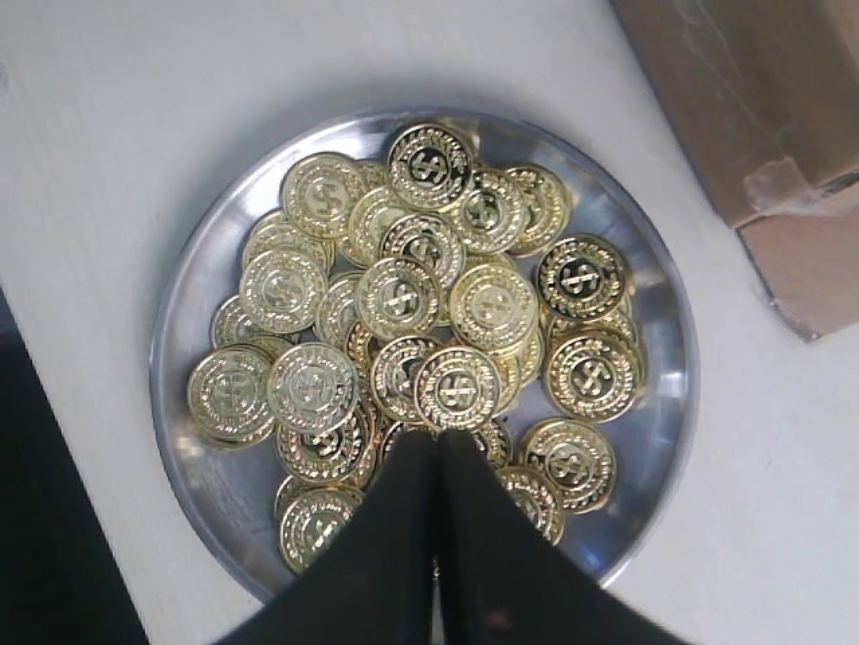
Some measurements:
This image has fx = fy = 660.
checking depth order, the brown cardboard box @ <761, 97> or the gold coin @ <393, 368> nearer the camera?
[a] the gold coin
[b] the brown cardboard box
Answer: [b] the brown cardboard box
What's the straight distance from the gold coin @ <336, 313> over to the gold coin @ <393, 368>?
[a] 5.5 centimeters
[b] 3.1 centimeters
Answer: [b] 3.1 centimeters
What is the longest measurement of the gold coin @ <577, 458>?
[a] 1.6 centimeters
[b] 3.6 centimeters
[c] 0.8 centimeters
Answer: [b] 3.6 centimeters
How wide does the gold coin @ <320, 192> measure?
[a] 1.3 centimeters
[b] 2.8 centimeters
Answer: [b] 2.8 centimeters
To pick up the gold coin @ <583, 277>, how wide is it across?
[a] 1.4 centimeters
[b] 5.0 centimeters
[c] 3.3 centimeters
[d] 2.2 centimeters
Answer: [c] 3.3 centimeters
